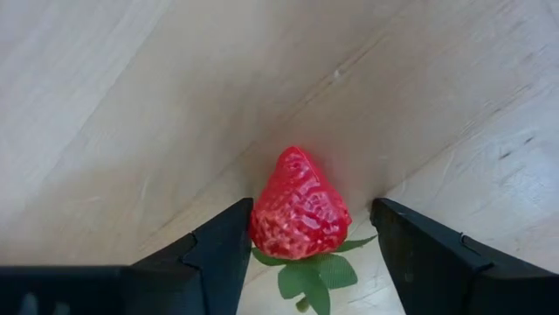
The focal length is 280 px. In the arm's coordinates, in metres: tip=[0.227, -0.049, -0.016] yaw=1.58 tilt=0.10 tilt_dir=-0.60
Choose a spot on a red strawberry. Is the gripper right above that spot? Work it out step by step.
Red strawberry: at (300, 208)
Where the gripper would land: (308, 210)
Error right in the picture ≈ -0.004 m
Error up in the picture ≈ 0.013 m
Picture right, in the arm's axes = (cos(yaw), sin(yaw)) = (cos(1.58), sin(1.58)) = (-0.009, 1.000)
Picture up, in the arm's axes = (-sin(yaw), cos(yaw)) = (-1.000, -0.009)
Move = error right * picture right + error up * picture up = -0.004 * (-0.009, 1.000) + 0.013 * (-1.000, -0.009) = (-0.013, -0.004) m
Target = tip + move = (0.227, -0.049) + (-0.013, -0.004) = (0.214, -0.053) m
Distance to move = sqrt((-0.013)^2 + (-0.004)^2) = 0.014 m
Lined up (within 0.02 m)? 0.014 < 0.02, so yes
